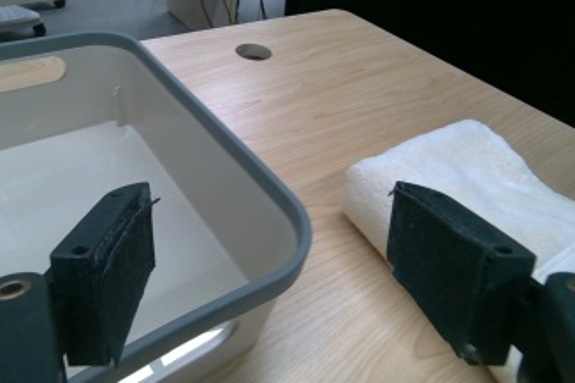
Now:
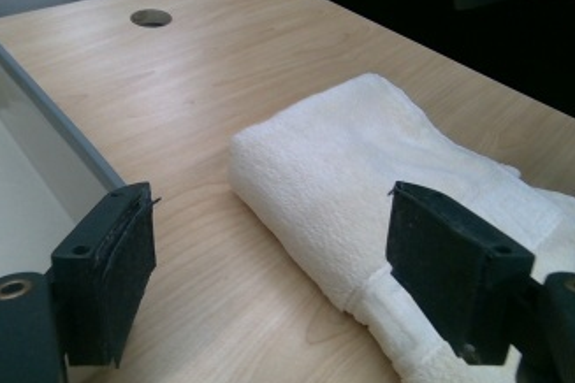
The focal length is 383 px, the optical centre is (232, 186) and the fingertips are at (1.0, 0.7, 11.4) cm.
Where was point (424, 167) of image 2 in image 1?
[529, 210]
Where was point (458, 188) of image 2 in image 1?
[566, 233]
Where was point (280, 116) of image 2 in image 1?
[394, 151]
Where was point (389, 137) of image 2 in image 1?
[491, 180]
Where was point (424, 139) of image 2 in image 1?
[524, 184]
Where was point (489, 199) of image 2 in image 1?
out of view
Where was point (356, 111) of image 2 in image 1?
[460, 153]
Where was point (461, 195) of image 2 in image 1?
[567, 239]
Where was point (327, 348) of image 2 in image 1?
[436, 363]
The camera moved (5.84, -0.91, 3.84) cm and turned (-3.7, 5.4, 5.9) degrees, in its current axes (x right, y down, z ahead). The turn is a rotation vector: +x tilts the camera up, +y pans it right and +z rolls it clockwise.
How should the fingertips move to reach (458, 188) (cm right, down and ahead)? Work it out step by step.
Same point in image 1: (566, 233)
Lens distortion: small
Corrected for the turn = (566, 233) rotated by (3.7, -5.4, -5.9) degrees = (508, 175)
Disparity in x = 508 − 458 = 50 px
Pixels from centre = 508 − 232 = 276 px
Depth = (focal length × move right − pixels from centre × move ahead) / disparity = (383 × 5.84 − 276 × 3.84) / 50 = (2236.72 − 1059.84) / 50 = 1176.88 / 50 = 23.5 cm
Right of the camera = (x − centre x) × depth / focal length = (458 − 232) × 23.5 / 383 = 13.9 cm
Down from the camera = (y − centre y) × depth / focal length = (188 − 186) × 23.5 / 383 = 0.1 cm
From the fingertips = (right, down, depth) − fingertips = (13.9, 0.1, 23.5) − (1.0, 0.7, 11.4) = (12.9, -0.6, 12.1) cm
Would closing now pinch that exact spot? no
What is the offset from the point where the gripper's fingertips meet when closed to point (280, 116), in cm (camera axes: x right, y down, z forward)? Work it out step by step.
Same point in image 1: (394, 151)
Lens distortion: small
Corrected for the turn = (394, 151) rotated by (3.7, -5.4, -5.9) degrees = (349, 113)
Disparity in x = 349 − 280 = 69 px
Pixels from centre = 349 − 232 = 117 px
Depth = (focal length × move right − pixels from centre × move ahead) / disparity = (383 × 5.84 − 117 × 3.84) / 69 = (2236.72 − 449.28) / 69 = 1787.44 / 69 = 25.9 cm
Right of the camera = (x − centre x) × depth / focal length = (280 − 232) × 25.9 / 383 = 3.2 cm
Down from the camera = (y − centre y) × depth / focal length = (116 − 186) × 25.9 / 383 = -4.7 cm
From the fingertips = (right, down, depth) − fingertips = (3.2, -4.7, 25.9) − (1.0, 0.7, 11.4) = (2.2, -5.4, 14.5) cm
Would closing now pinch that exact spot? no
